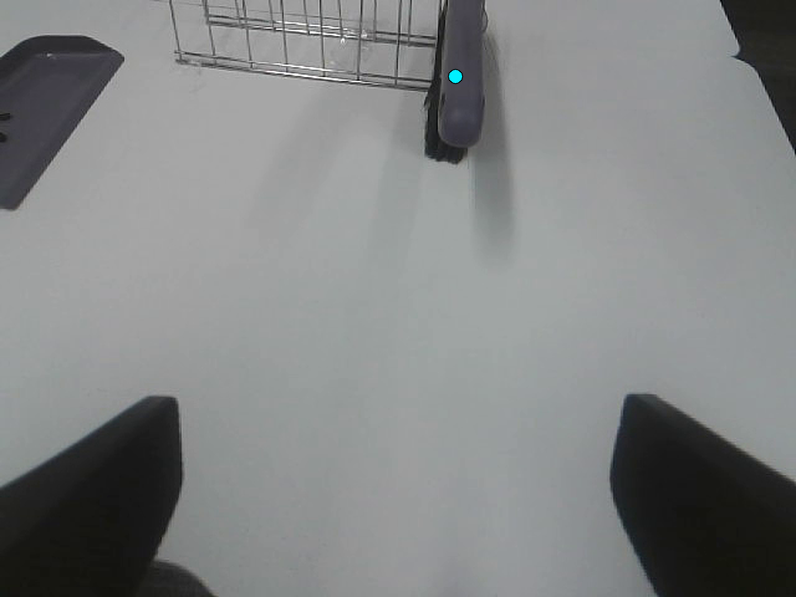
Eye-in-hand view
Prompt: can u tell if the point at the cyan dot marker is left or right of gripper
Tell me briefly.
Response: Right, judging by the image.

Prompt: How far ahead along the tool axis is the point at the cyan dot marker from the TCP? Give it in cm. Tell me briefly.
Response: 32 centimeters from the fingertips.

